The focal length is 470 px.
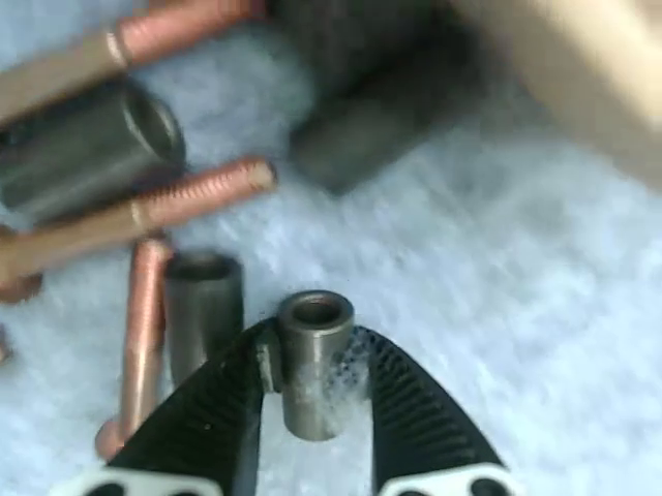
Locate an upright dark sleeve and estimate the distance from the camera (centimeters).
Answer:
(313, 386), 10.6 centimeters

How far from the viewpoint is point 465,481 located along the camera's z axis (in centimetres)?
7.4

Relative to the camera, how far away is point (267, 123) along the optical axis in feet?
0.319

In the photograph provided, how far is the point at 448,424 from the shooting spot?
8.9cm

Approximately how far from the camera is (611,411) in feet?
0.430

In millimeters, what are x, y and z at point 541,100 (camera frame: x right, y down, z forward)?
(38, -28, 89)

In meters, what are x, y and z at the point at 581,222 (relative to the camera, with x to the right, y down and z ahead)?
(0.053, -0.006, 0.105)

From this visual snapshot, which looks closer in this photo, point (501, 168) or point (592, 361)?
point (501, 168)

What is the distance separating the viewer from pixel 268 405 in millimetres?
136

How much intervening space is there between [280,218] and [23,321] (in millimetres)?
78

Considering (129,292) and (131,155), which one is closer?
(131,155)

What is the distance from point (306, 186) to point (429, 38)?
0.129 ft

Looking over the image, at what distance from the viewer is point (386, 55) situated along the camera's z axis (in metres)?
0.090

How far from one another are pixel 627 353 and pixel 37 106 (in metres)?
0.146

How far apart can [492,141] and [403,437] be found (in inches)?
2.43

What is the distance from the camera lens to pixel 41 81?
8.6 cm

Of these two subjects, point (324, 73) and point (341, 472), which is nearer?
point (324, 73)

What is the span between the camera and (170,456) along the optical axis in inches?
3.10
